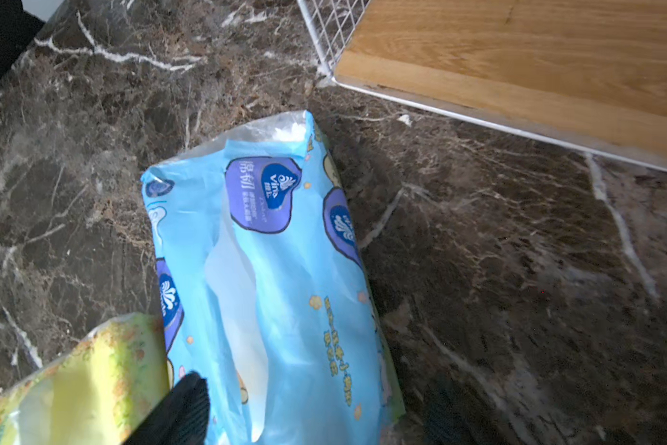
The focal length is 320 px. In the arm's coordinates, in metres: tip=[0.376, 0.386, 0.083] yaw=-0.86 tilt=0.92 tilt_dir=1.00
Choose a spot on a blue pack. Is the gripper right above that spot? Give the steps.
Blue pack: pixel (279, 278)
Where the gripper would land: (335, 379)
Error right in the picture ≈ -0.021 m
Error up in the picture ≈ 0.034 m
Picture right, in the arm's axes = (cos(yaw), sin(yaw)) = (cos(-0.86), sin(-0.86)) = (0.652, -0.758)
Picture up, in the arm's axes = (-sin(yaw), cos(yaw)) = (0.758, 0.652)
Move = error right × picture right + error up × picture up = -0.021 × (0.652, -0.758) + 0.034 × (0.758, 0.652) = (0.012, 0.038) m
New position = tip + move = (0.376, 0.386) + (0.012, 0.038) = (0.388, 0.424) m
Length of the move = √(0.012² + 0.038²) = 0.040 m
Lined up (within 0.02 m)? 0.040 ≥ 0.02, so no
